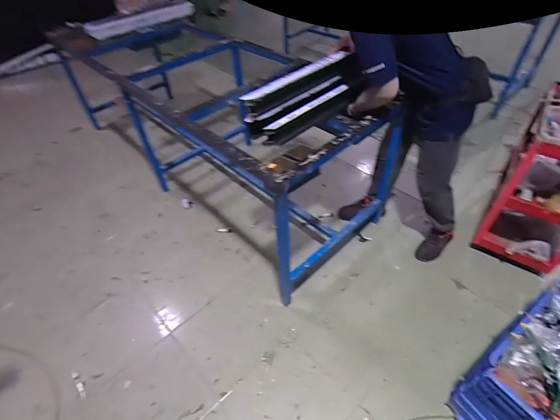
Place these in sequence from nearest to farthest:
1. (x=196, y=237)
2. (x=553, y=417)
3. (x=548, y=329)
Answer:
(x=553, y=417)
(x=548, y=329)
(x=196, y=237)

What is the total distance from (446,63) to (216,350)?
1.53 metres

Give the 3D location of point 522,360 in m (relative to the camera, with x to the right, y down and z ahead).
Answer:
(0.908, 0.565, 1.190)

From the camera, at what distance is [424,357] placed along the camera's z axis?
4.501ft

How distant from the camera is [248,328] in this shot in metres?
1.53

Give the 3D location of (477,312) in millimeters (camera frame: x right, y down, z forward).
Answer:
(929, 482, 1497)

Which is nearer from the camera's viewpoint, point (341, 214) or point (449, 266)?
point (449, 266)

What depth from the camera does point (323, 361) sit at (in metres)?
1.40

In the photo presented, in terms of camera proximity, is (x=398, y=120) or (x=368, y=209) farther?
(x=368, y=209)

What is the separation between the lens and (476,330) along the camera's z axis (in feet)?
4.69

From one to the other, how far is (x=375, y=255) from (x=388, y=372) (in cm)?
62.8

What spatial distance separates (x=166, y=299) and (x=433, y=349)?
132.5cm

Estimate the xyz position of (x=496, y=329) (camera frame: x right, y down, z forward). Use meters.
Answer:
(0.967, 0.532, 1.419)

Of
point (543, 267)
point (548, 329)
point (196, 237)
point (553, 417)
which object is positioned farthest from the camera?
point (196, 237)

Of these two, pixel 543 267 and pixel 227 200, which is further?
pixel 227 200

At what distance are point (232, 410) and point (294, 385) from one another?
0.896ft

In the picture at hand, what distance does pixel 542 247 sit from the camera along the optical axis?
1525mm

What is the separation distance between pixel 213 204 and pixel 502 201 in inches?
64.81

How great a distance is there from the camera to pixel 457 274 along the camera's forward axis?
166.8cm

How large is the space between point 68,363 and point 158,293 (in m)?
0.48

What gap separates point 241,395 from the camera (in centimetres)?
134.1

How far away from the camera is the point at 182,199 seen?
2.19 m

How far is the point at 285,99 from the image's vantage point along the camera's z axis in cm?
120.1
